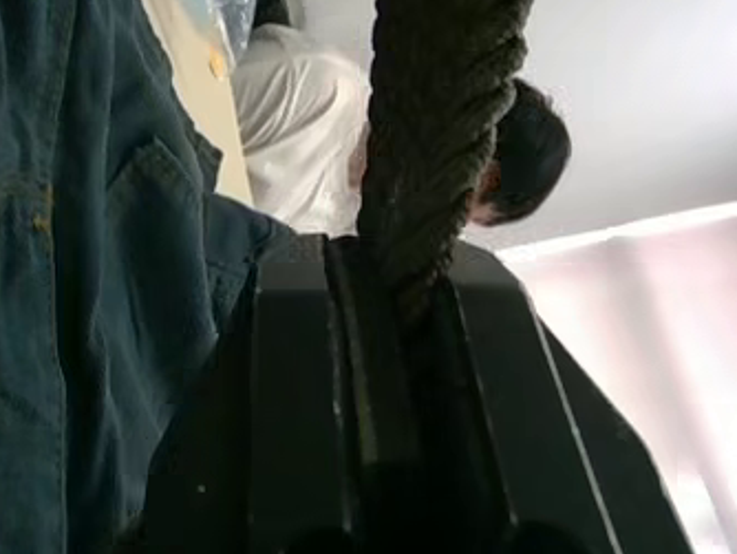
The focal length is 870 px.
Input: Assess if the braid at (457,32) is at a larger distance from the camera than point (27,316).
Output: nope
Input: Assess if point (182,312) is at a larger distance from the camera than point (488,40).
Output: yep
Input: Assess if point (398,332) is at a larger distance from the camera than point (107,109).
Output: nope
